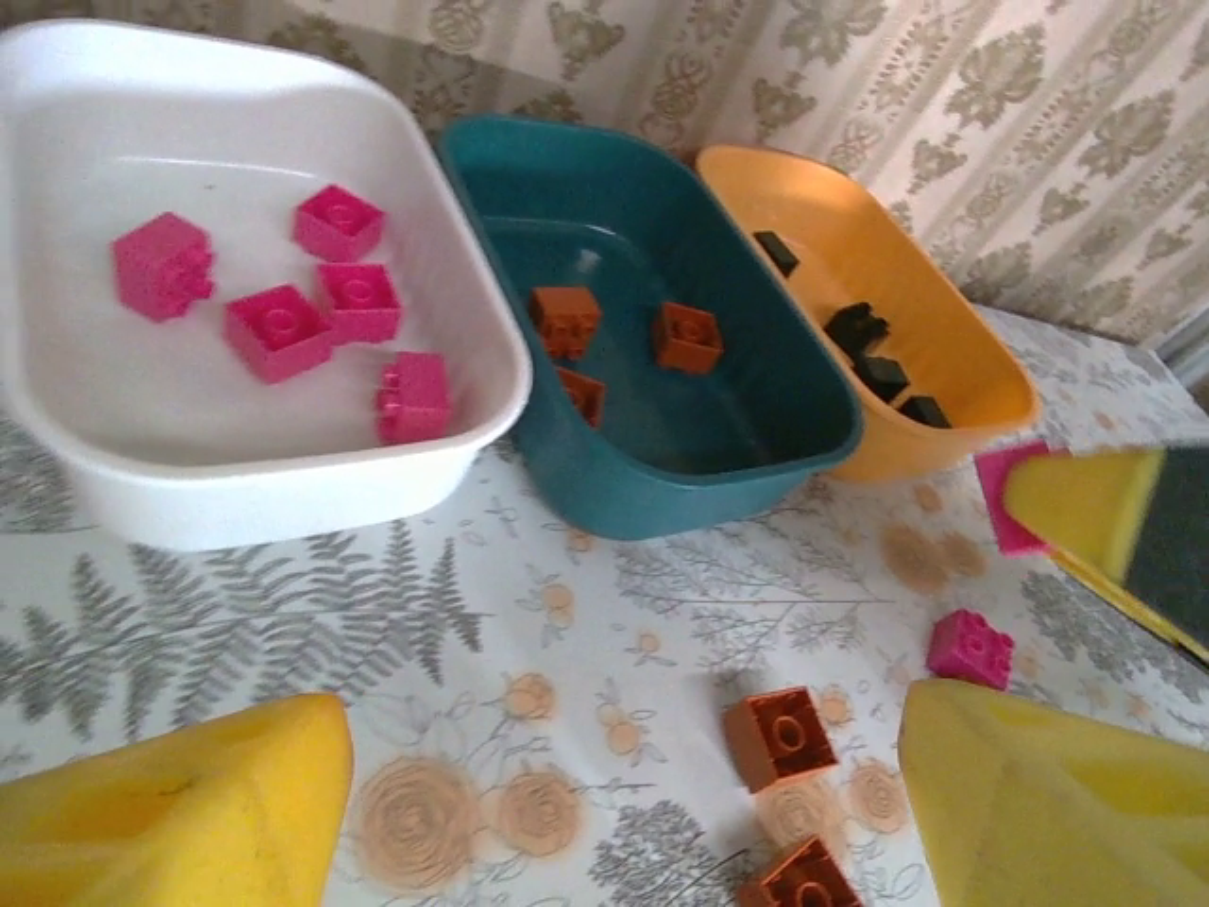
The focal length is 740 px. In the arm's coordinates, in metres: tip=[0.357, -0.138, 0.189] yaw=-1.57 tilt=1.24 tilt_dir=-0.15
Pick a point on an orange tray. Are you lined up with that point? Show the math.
Orange tray: pixel (945, 444)
Going straight down, the gripper lands: below the picture
Gap right in the picture ≈ 0.235 m
Gap up in the picture ≈ 0.229 m
Picture right, in the arm's axes = (cos(yaw), sin(yaw)) = (cos(-1.57), sin(-1.57)) = (0.001, -1.000)
Picture up, in the arm's axes = (-sin(yaw), cos(yaw)) = (1.000, 0.001)
Move = gap right * picture right + gap up * picture up = 0.235 * (0.001, -1.000) + 0.229 * (1.000, 0.001) = (0.229, -0.235) m
New position = tip + move = (0.357, -0.138) + (0.229, -0.235) = (0.586, -0.373) m
Distance to move = sqrt(0.229^2 + (-0.235)^2) = 0.328 m
Lined up (within 0.02 m)? 0.328 >= 0.02, so no
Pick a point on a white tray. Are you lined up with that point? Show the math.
White tray: pixel (189, 501)
Going straight down, the gripper lands: below the picture
Gap right in the picture ≈ -0.088 m
Gap up in the picture ≈ 0.099 m
Picture right, in the arm's axes = (cos(yaw), sin(yaw)) = (cos(-1.57), sin(-1.57)) = (0.001, -1.000)
Picture up, in the arm's axes = (-sin(yaw), cos(yaw)) = (1.000, 0.001)
Move = gap right * picture right + gap up * picture up = -0.088 * (0.001, -1.000) + 0.099 * (1.000, 0.001) = (0.099, 0.088) m
New position = tip + move = (0.357, -0.138) + (0.099, 0.088) = (0.456, -0.050) m
Distance to move = sqrt(0.099^2 + 0.088^2) = 0.132 m
Lined up (within 0.02 m)? 0.132 >= 0.02, so no
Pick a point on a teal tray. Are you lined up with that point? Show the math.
Teal tray: pixel (681, 496)
Going straight down, the gripper lands: below the picture
Gap right in the picture ≈ 0.072 m
Gap up in the picture ≈ 0.143 m
Picture right, in the arm's axes = (cos(yaw), sin(yaw)) = (cos(-1.57), sin(-1.57)) = (0.001, -1.000)
Picture up, in the arm's axes = (-sin(yaw), cos(yaw)) = (1.000, 0.001)
Move = gap right * picture right + gap up * picture up = 0.072 * (0.001, -1.000) + 0.143 * (1.000, 0.001) = (0.143, -0.072) m
New position = tip + move = (0.357, -0.138) + (0.143, -0.072) = (0.500, -0.210) m
Distance to move = sqrt(0.143^2 + (-0.072)^2) = 0.160 m
Lined up (within 0.02 m)? 0.160 >= 0.02, so no
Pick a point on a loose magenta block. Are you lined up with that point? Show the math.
Loose magenta block: pixel (970, 647)
Going straight down, the gripper lands: below the picture
Gap right in the picture ≈ 0.240 m
Gap up in the picture ≈ 0.129 m
Picture right, in the arm's axes = (cos(yaw), sin(yaw)) = (cos(-1.57), sin(-1.57)) = (0.001, -1.000)
Picture up, in the arm's axes = (-sin(yaw), cos(yaw)) = (1.000, 0.001)
Move = gap right * picture right + gap up * picture up = 0.240 * (0.001, -1.000) + 0.129 * (1.000, 0.001) = (0.129, -0.240) m
New position = tip + move = (0.357, -0.138) + (0.129, -0.240) = (0.486, -0.378) m
Distance to move = sqrt(0.129^2 + (-0.240)^2) = 0.272 m
Lined up (within 0.02 m)? 0.272 >= 0.02, so no
